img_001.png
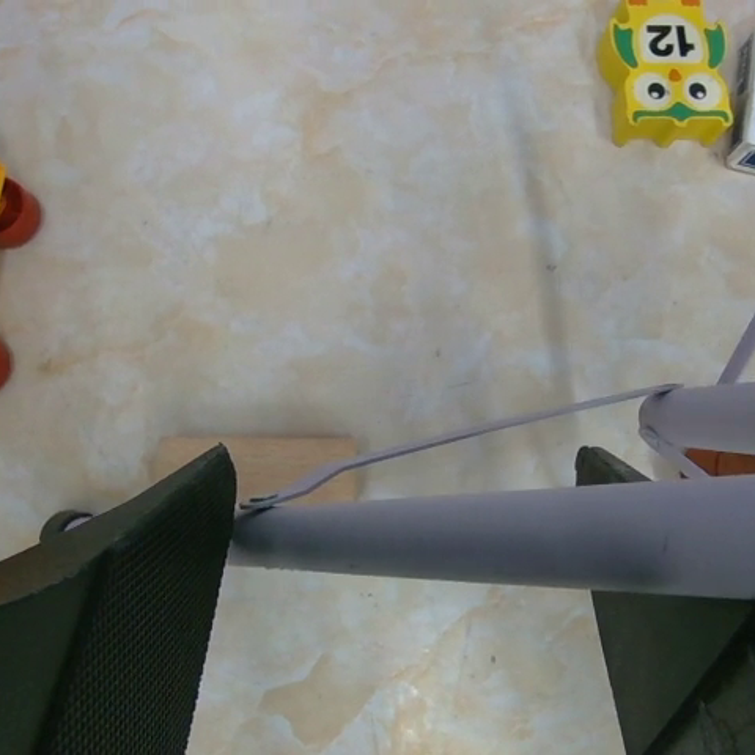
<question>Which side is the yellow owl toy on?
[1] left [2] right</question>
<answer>[2] right</answer>
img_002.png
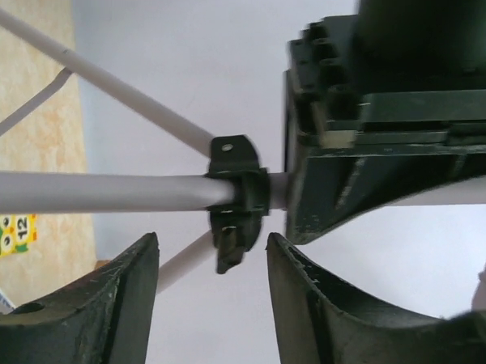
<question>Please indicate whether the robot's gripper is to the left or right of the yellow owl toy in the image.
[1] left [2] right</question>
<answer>[2] right</answer>
